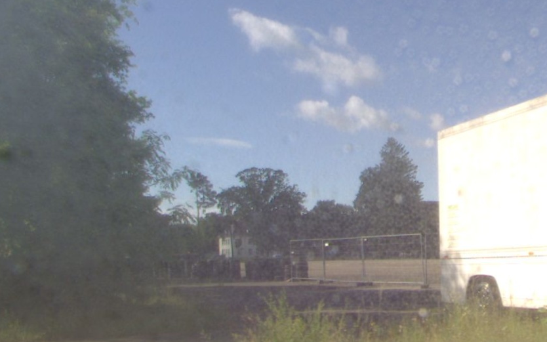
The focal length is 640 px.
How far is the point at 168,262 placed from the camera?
48.8 feet

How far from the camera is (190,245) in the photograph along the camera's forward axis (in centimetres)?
1486

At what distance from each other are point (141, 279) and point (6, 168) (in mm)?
3264

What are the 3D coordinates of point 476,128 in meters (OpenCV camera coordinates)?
(3.68, -0.77, 11.43)

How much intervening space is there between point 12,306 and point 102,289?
5.23ft

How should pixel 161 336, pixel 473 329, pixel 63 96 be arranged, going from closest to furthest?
pixel 473 329 < pixel 161 336 < pixel 63 96

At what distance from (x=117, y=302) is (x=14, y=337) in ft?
7.95

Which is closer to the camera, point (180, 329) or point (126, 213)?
point (180, 329)

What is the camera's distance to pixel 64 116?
15111 mm

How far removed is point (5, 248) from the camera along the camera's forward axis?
1265 cm

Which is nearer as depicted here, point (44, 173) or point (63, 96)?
point (63, 96)

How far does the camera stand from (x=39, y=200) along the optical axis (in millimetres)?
14414

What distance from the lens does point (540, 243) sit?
9636mm

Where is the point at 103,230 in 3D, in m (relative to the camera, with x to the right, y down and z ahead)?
(-3.30, 1.20, 13.74)

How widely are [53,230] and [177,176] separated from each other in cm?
283

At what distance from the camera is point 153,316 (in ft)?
43.1

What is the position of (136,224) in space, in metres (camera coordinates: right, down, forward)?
(-2.69, 1.08, 13.78)

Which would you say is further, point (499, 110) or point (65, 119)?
point (65, 119)

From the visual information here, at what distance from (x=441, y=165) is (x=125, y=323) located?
660 centimetres

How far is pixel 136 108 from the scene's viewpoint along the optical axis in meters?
23.0

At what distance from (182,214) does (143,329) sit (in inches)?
111

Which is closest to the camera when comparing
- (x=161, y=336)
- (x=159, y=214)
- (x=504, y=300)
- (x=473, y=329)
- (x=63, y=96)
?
(x=473, y=329)

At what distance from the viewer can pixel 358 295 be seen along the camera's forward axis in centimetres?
2012
